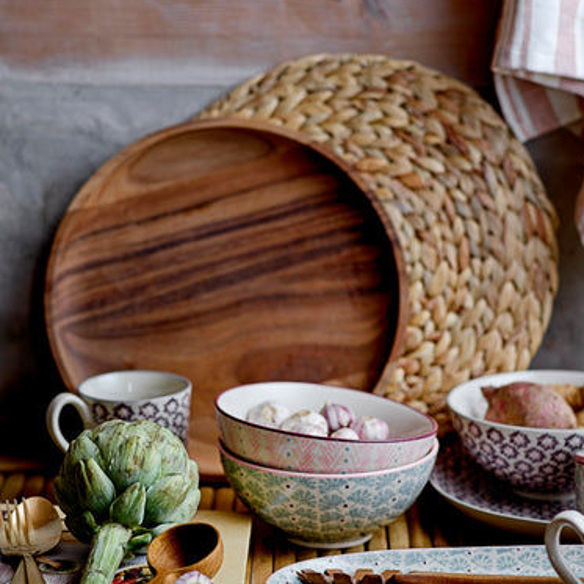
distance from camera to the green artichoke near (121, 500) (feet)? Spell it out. Three feet.
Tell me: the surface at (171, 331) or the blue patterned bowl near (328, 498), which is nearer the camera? The blue patterned bowl near (328, 498).
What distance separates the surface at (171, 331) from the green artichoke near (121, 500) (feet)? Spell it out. One foot.
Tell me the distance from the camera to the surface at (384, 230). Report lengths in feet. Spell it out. Four feet.
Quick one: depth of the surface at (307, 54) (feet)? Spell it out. Four feet.
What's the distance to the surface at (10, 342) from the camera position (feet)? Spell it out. Four feet.
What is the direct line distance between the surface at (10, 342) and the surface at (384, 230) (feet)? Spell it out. One foot.
